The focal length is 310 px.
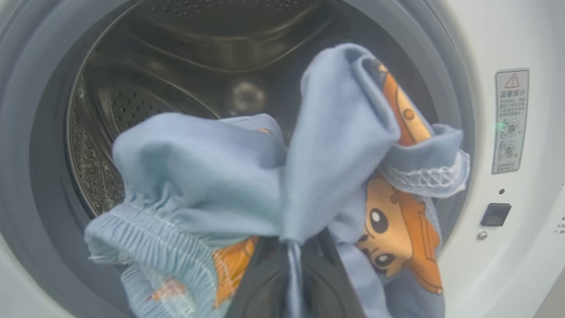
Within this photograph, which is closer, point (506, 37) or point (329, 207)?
point (329, 207)

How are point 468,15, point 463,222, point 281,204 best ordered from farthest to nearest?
point 463,222 > point 468,15 > point 281,204

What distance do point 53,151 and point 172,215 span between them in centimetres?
19.1

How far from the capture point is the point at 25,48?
0.17 m

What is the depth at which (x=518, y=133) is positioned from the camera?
0.23 m

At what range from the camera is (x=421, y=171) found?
0.10 meters

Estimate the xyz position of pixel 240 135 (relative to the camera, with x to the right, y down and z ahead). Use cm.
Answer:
(-1.2, -0.7, 9.4)

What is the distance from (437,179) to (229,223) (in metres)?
0.07

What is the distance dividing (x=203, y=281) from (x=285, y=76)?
0.49 m

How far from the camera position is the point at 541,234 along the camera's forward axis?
0.814 feet

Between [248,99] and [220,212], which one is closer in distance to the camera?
[220,212]

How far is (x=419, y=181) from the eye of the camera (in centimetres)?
9.7

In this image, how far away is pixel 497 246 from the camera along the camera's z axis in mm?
270

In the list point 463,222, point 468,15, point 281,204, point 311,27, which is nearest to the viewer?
point 281,204

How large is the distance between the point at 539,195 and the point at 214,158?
284mm

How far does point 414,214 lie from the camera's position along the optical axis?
111 millimetres

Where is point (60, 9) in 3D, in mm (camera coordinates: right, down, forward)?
(-109, -74, 163)

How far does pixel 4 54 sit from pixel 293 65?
41.6 cm

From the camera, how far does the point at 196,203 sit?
0.302 feet

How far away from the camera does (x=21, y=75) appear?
0.17 metres

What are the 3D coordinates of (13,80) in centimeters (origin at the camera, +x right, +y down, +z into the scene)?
(-14.1, -4.1, 17.3)

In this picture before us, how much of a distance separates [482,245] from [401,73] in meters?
0.18
